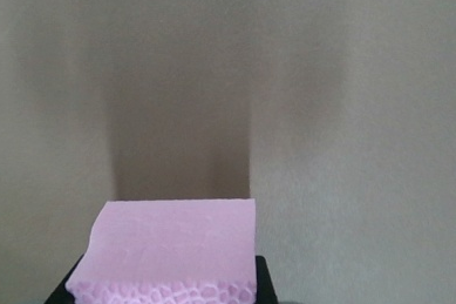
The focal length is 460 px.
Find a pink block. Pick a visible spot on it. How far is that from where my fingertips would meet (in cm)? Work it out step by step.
Where the fingertips would meet: pixel (170, 295), depth ≈ 16.4 cm
Pink block: pixel (163, 282), depth ≈ 13.1 cm
Ahead = object depth - fingertip depth = 13.1 - 16.4 = -3.3 cm
Right of the fingertips ≈ 0.0 cm
Down from the fingertips ≈ -1.7 cm
Total distance = √(ahead² + right² + down²) = √((-3.3)² + 0.0² + (-1.7)²) = 3.7 cm
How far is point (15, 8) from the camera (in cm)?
20.6
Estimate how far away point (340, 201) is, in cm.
20.3
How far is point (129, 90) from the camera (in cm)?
20.6
